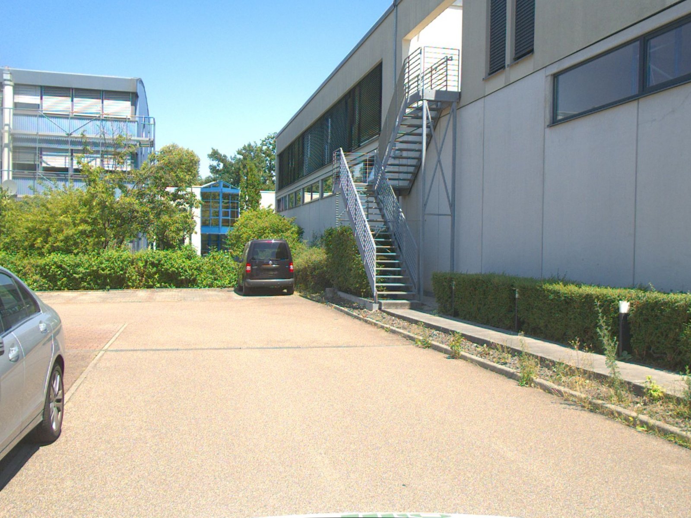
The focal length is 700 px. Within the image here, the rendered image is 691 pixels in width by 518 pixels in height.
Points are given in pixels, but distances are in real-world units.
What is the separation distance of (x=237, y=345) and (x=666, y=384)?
7.10 m

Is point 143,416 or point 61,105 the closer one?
point 143,416

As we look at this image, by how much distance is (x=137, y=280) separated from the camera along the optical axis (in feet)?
88.2

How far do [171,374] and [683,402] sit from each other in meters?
6.02

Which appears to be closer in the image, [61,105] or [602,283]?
[602,283]

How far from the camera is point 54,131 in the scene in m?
36.8

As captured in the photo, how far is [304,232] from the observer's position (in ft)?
117

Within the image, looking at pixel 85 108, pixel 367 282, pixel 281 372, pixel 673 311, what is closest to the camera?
pixel 673 311

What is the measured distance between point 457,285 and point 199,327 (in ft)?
18.3

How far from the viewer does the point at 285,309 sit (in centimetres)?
1900

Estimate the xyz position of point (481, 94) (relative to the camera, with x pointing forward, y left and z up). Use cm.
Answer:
(1661, -325, 375)

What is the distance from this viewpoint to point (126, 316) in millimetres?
17588

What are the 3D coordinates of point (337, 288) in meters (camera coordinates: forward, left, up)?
(21.50, 0.24, -0.86)

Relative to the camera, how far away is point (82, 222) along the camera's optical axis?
90.9ft

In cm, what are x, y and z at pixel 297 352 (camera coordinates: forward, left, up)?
(1094, 75, -140)

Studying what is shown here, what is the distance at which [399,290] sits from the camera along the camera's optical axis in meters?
19.2

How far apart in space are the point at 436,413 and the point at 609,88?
9.41m

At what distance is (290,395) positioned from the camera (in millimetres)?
7642

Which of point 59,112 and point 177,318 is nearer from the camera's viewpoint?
point 177,318

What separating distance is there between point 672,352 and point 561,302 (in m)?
2.43

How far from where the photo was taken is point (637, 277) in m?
10.9

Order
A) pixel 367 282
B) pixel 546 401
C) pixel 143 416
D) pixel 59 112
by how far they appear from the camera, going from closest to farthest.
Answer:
1. pixel 143 416
2. pixel 546 401
3. pixel 367 282
4. pixel 59 112

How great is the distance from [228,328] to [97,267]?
1332 cm
